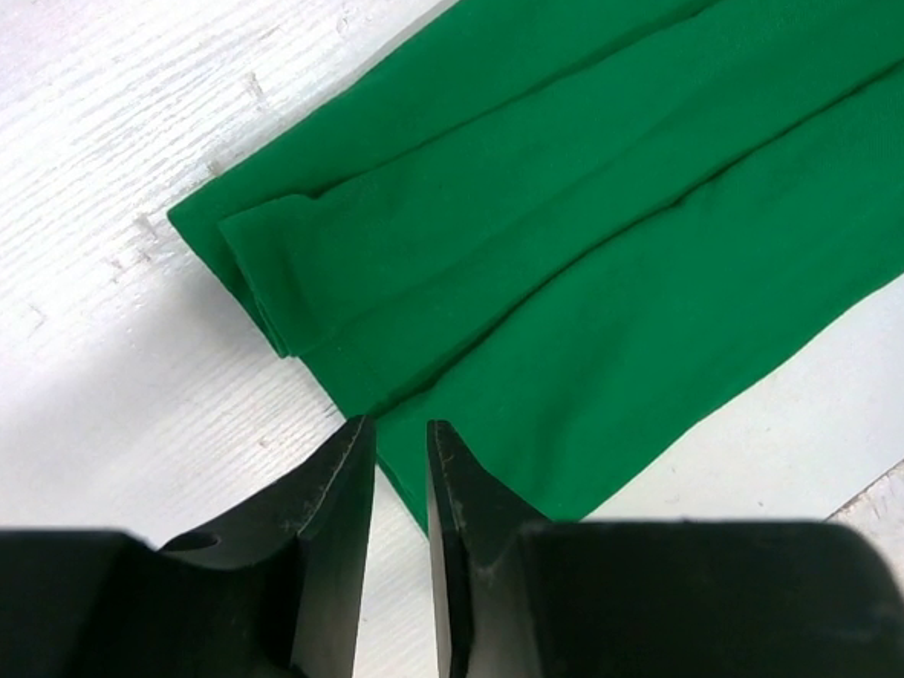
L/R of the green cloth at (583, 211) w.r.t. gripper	right
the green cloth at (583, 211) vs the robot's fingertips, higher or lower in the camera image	higher
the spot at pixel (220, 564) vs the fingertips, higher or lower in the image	lower
